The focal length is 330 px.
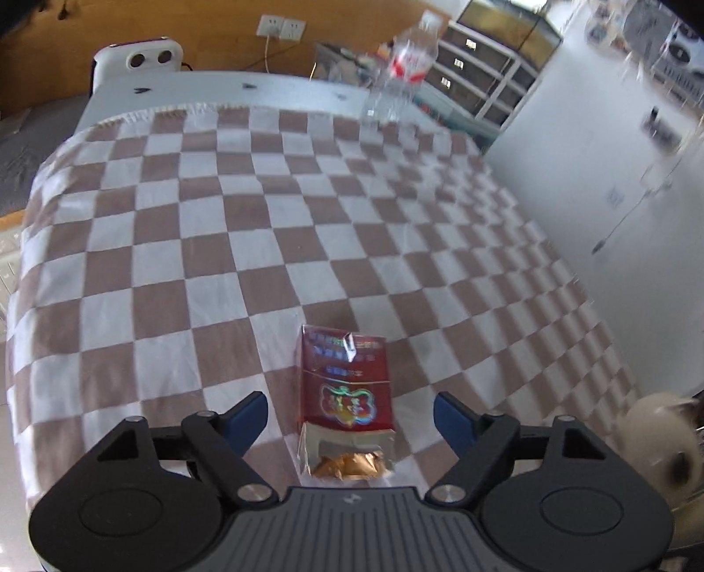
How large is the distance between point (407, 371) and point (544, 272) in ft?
1.056

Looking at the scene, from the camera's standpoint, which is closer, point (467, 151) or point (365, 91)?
point (467, 151)

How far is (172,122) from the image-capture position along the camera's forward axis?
270mm

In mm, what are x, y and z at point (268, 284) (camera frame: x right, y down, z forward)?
(-57, -25, 223)

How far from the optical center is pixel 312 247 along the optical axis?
0.848 feet

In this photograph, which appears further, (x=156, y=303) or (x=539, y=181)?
(x=539, y=181)

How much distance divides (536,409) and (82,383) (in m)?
0.347

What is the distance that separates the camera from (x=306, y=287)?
0.235 meters

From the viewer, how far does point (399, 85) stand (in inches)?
15.22

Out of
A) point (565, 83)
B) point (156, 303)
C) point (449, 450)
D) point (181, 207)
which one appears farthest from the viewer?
point (565, 83)

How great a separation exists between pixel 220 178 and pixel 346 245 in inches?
5.23

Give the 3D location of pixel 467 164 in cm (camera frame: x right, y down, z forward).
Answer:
(20.2, -27.1, 49.8)

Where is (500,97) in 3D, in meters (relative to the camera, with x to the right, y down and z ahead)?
(0.483, -0.722, 0.795)

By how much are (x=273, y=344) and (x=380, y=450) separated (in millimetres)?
91

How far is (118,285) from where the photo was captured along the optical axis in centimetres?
17.6

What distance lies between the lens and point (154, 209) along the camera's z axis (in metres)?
0.218

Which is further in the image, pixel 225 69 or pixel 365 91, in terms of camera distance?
pixel 225 69

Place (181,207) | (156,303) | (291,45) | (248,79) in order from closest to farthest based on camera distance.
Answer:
(156,303), (181,207), (248,79), (291,45)

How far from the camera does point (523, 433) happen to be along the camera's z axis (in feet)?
0.269

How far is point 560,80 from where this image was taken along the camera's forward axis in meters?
0.710

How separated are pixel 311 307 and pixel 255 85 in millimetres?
453

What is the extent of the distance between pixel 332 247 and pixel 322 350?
0.113 m

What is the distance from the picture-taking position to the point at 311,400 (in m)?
0.164
